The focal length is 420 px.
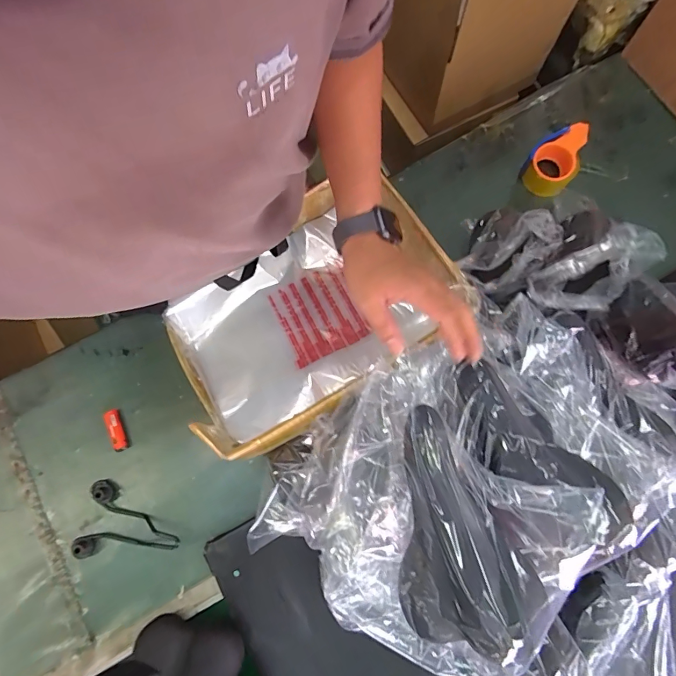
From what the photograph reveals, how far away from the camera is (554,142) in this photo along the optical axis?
0.786m

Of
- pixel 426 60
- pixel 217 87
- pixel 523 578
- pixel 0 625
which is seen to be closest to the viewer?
pixel 217 87

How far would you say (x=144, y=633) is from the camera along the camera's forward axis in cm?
63.1

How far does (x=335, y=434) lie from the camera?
0.577 m

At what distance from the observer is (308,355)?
2.328 feet

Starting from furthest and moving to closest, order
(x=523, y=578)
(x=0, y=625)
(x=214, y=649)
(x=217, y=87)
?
(x=0, y=625)
(x=214, y=649)
(x=523, y=578)
(x=217, y=87)

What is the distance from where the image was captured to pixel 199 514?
73.3 centimetres

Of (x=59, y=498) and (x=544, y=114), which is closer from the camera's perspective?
(x=59, y=498)

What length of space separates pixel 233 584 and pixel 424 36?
3.459ft

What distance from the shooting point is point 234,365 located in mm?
713

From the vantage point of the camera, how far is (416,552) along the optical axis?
1.521 ft

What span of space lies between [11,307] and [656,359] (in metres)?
0.736

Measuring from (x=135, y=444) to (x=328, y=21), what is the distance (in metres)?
0.714

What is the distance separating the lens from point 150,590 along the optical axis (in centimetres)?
69.4

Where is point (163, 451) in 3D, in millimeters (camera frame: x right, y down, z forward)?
(-315, 205, 755)

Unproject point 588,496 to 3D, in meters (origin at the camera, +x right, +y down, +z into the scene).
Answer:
(0.253, 0.160, 0.422)

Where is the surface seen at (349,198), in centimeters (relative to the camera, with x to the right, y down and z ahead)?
(1.2, -15.1, 45.1)

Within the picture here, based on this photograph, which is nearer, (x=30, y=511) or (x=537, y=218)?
(x=537, y=218)

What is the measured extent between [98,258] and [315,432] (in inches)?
14.35

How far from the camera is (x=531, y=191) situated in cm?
81.8

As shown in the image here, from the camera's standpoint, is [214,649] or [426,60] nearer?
[214,649]

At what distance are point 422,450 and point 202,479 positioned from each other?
0.464 meters

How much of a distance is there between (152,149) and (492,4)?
0.909 m
